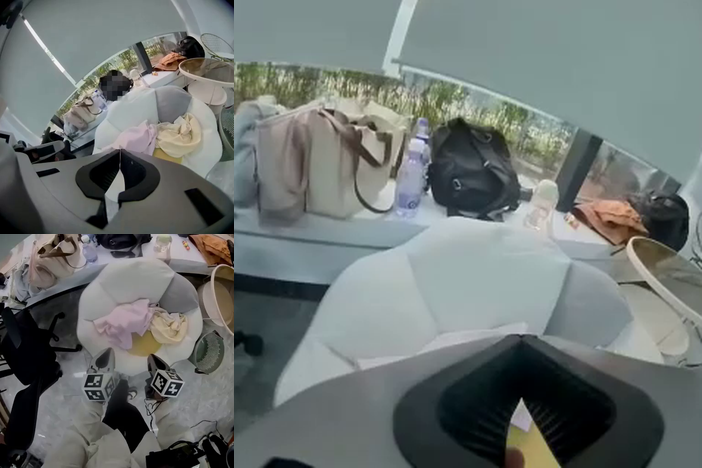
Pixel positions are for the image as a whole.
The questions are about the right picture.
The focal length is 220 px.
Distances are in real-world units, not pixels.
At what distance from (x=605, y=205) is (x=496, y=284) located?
79.9 centimetres

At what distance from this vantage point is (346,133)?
0.525 meters

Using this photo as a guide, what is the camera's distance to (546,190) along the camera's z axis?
2.336 feet

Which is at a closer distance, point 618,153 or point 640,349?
point 640,349

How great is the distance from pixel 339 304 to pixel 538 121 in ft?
3.584

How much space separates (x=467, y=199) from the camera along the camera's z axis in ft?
2.325

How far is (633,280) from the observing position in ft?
3.637

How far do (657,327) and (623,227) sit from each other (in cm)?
49.3

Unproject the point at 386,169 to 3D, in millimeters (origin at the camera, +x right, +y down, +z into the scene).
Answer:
(-237, -181, 623)

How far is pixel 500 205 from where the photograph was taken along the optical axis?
0.754m

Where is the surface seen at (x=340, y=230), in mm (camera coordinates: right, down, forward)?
(-355, -10, 597)

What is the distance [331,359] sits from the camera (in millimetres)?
327

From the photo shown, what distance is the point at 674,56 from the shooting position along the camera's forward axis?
55.4cm

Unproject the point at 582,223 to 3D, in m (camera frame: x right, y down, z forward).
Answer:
(0.543, -0.054, 0.966)

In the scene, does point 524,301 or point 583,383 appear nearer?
point 583,383

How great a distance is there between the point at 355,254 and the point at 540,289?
0.560 m

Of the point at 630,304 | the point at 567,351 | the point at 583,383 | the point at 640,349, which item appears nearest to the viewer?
the point at 583,383

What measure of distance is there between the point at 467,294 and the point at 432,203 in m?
0.346

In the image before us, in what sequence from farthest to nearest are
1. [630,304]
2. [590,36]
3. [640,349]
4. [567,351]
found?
[630,304] → [590,36] → [640,349] → [567,351]

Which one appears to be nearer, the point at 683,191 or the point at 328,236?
the point at 328,236

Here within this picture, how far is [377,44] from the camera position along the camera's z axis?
1.672 feet

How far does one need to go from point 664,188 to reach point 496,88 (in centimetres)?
140.9

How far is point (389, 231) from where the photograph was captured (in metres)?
0.631
